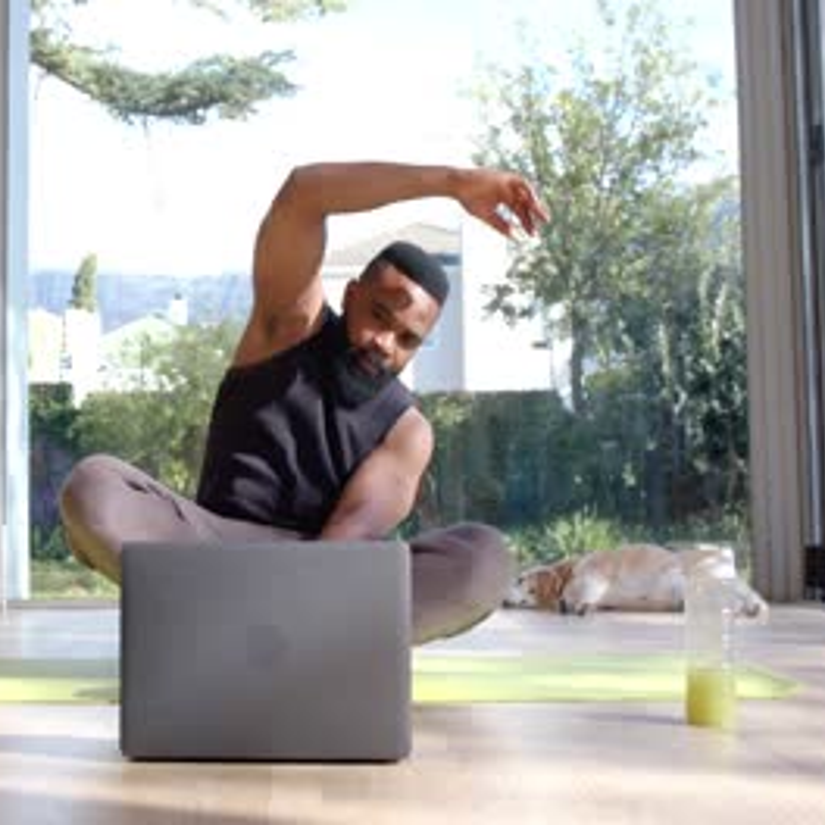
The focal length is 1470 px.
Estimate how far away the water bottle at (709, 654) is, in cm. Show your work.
Edge pixels: (711, 558), (710, 727)
Physical size ≈ 20.6 cm
Size in the image = √((711 − 710)² + (727 − 558)²) = 169 px
Distance = focal length × physical size ÷ size in the image = 1470 × 20.6 ÷ 169 = 179.2 cm
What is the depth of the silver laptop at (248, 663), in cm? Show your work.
Edge pixels: (119, 650), (412, 650)
Physical size ≈ 30.0 cm
Size in the image = 412 − 119 = 293 px
Distance = focal length × physical size ÷ size in the image = 1470 × 30.0 ÷ 293 = 150.5 cm
